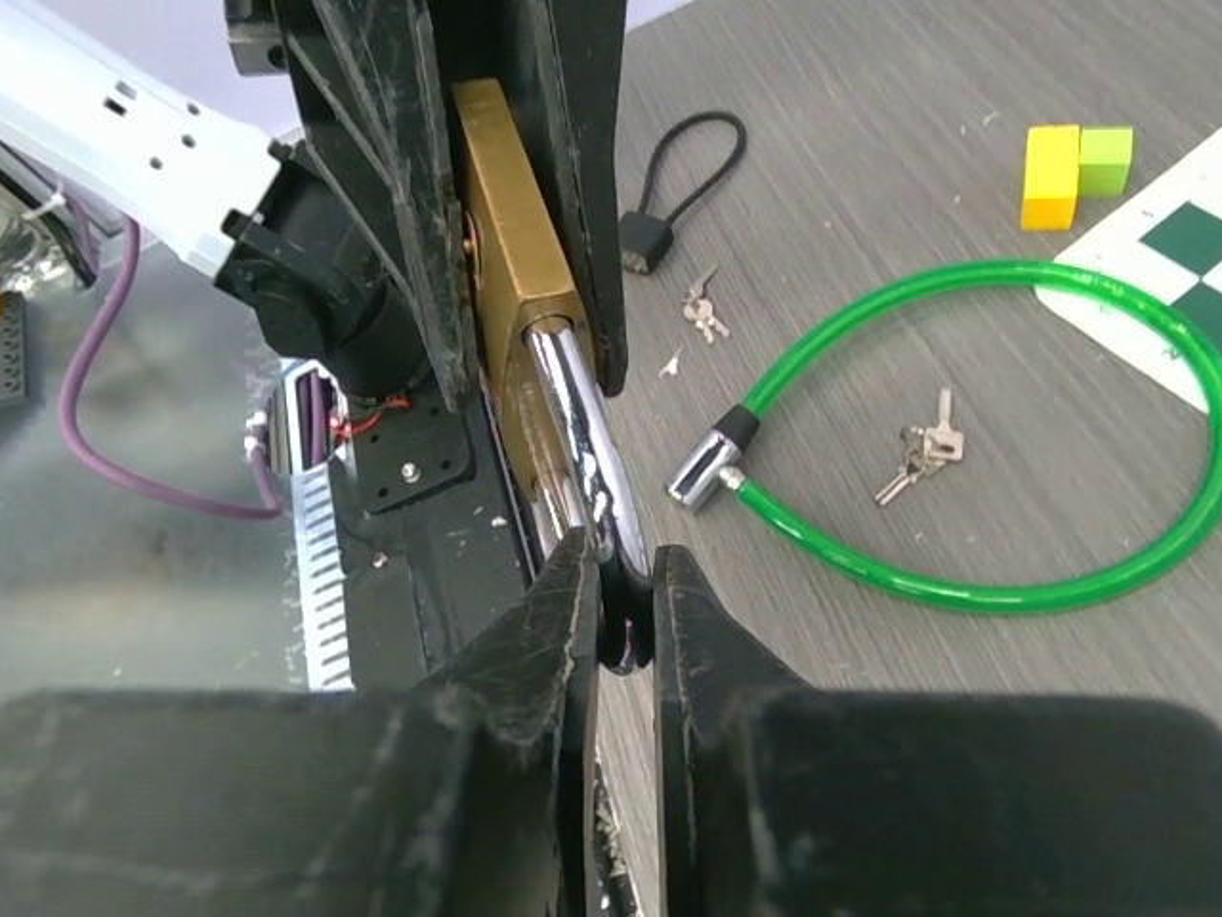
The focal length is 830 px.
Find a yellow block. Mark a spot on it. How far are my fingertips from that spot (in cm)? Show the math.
Where the fingertips would meet: at (629, 554), depth ≈ 14.9 cm
Yellow block: at (1054, 138), depth ≈ 43.6 cm
Forward = object depth − fingertip depth = 43.6 − 14.9 = 28.7 cm
Right of the fingertips ≈ 22.0 cm
Down from the fingertips ≈ -18.8 cm
Total distance = √(forward² + right² + down²) = √(28.7² + 22.0² + (-18.8)²) = 40.8 cm
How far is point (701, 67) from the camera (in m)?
0.590
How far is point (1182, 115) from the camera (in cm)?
45.3
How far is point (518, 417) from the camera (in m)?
0.148
